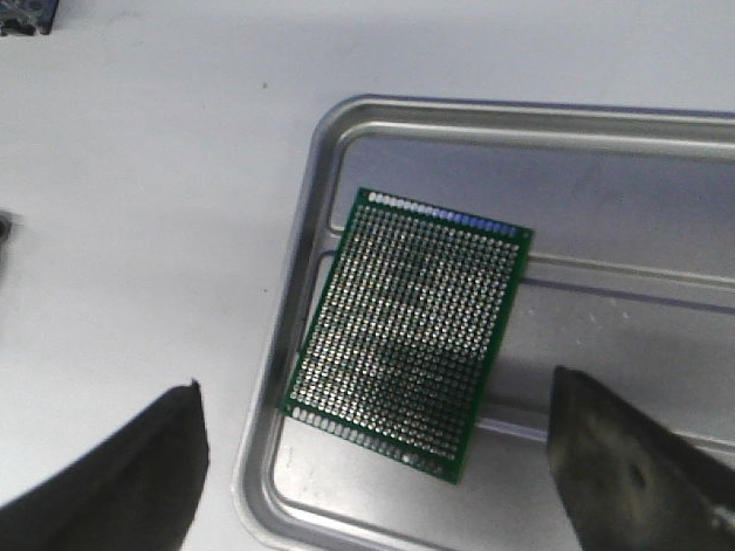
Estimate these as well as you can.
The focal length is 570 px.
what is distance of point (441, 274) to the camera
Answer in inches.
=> 7.3 in
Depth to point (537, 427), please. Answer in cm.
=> 17.0 cm
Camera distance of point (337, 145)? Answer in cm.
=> 20.4 cm
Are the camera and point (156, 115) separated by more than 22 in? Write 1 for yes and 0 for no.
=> 0
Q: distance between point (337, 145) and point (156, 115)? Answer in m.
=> 0.083 m
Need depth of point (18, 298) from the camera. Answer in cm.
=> 23.1 cm
